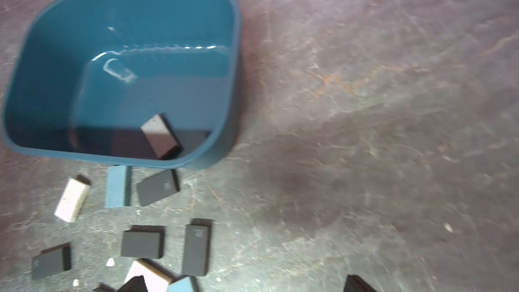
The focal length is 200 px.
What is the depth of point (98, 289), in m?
0.22
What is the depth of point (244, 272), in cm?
19.5
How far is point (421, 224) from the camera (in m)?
0.17
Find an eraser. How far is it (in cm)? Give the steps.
Position in the image: (74, 193)
Edge pixels: (61, 196), (81, 205)
Size in the image = sqrt((81 - 61)^2 + (205 - 196)^2) = 22 px
Physical size ≈ 2.7 cm
Distance = focal length * physical size / size in the image = 200 * 2.7 / 22 = 24.5 cm
